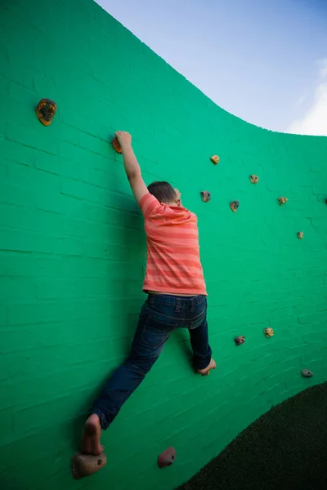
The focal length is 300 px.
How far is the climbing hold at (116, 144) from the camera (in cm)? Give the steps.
Edges: (113, 137), (120, 154)
Actual size ≈ 10.8 cm
Size in the image = √((120 − 113)² + (154 − 137)²) = 18 px
Distance = focal length × actual size ÷ size in the image = 300 × 10.8 ÷ 18 = 180.0 cm
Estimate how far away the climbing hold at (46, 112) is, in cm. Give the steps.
Edges: (46, 98), (46, 126)
Actual size ≈ 13.7 cm
Size in the image = 126 − 98 = 28 px
Distance = focal length × actual size ÷ size in the image = 300 × 13.7 ÷ 28 = 146.8 cm
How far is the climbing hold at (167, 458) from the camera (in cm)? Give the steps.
Edges: (166, 448), (166, 467)
Actual size ≈ 10.6 cm
Size in the image = 467 − 448 = 19 px
Distance = focal length × actual size ÷ size in the image = 300 × 10.6 ÷ 19 = 167.4 cm
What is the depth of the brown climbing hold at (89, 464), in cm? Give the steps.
Edges: (71, 462), (106, 462)
Actual size ≈ 15.6 cm
Size in the image = 106 − 71 = 35 px
Distance = focal length × actual size ÷ size in the image = 300 × 15.6 ÷ 35 = 133.7 cm
